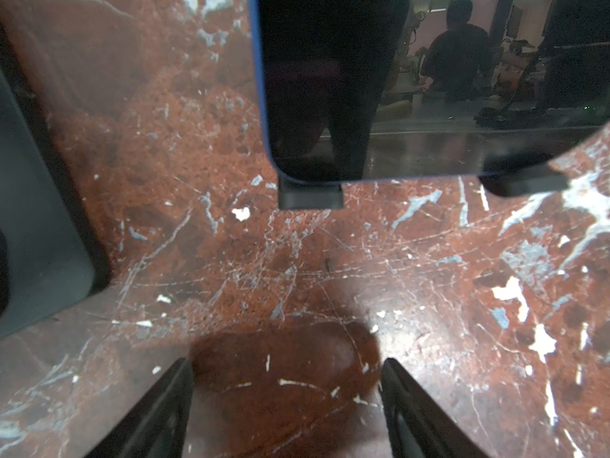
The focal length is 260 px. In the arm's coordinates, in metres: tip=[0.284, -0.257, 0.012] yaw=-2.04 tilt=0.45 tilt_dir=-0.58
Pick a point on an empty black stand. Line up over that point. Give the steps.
Empty black stand: at (2, 159)
Spot straight below the gripper: (287, 368)
Error right in the picture ≈ -0.097 m
Error up in the picture ≈ 0.072 m
Picture right, in the arm's axes = (cos(yaw), sin(yaw)) = (cos(-2.04), sin(-2.04)) = (-0.452, -0.892)
Picture up, in the arm's axes = (-sin(yaw), cos(yaw)) = (0.892, -0.452)
Move = error right · picture right + error up · picture up = -0.097 · (-0.452, -0.892) + 0.072 · (0.892, -0.452) = (0.108, 0.054) m
New position = tip + move = (0.284, -0.257) + (0.108, 0.054) = (0.392, -0.203) m
Length of the move = √(0.108² + 0.054²) = 0.121 m
Already lined up (within 0.02 m)? 0.121 ≥ 0.02, so no
